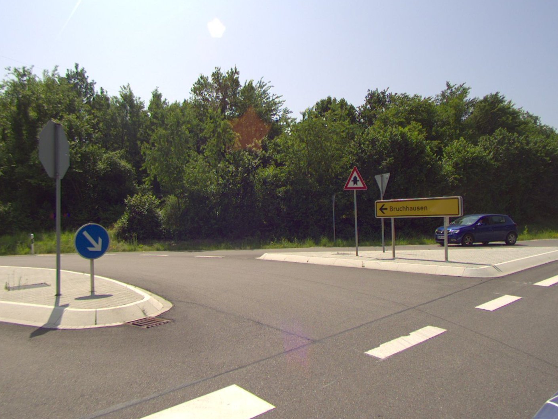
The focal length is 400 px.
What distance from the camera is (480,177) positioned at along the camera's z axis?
30248mm

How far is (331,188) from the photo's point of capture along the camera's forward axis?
25.6 m

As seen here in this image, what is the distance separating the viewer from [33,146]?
1104 inches

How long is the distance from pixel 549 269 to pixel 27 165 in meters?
30.2

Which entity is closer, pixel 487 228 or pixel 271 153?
pixel 487 228

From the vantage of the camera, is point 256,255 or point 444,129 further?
point 444,129

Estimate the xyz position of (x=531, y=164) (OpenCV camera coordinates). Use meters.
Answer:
(19.88, -3.44, 33.38)

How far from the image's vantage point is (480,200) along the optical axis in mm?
30454

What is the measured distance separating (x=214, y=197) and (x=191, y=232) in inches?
101

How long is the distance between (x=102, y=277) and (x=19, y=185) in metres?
25.3

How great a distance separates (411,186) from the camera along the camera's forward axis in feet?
89.4

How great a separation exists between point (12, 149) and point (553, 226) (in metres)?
43.1

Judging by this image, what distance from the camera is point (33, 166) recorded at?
91.8ft

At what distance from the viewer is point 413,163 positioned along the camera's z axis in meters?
27.4

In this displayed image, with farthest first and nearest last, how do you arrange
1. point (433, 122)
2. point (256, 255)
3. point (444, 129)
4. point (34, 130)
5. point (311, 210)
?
1. point (433, 122)
2. point (444, 129)
3. point (34, 130)
4. point (311, 210)
5. point (256, 255)

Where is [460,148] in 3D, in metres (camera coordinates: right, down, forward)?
(13.11, -4.26, 30.11)

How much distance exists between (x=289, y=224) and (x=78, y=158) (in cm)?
1564

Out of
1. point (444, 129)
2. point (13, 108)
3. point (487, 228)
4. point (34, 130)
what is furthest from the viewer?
point (444, 129)

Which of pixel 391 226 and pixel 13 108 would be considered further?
pixel 13 108

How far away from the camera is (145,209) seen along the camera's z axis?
2391 centimetres

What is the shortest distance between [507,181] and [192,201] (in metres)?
23.5

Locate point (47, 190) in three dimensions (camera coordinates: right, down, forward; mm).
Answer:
(-18811, -1454, 30449)

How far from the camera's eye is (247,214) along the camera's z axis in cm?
2463
